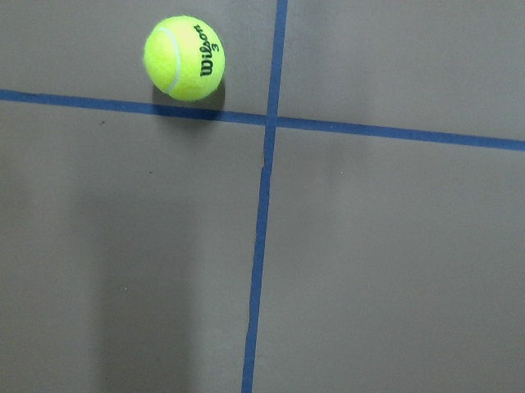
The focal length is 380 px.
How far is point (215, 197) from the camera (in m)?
0.362
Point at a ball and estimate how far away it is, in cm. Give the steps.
Location: (184, 60)
Opposite edges: (143, 58), (225, 58)
Size in the image = 225 - 143 = 82 px
Physical size ~ 6.6 cm
Distance = focal length * physical size / size in the image = 380 * 6.6 / 82 = 30.6 cm
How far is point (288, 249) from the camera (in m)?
0.365
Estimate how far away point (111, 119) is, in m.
0.359
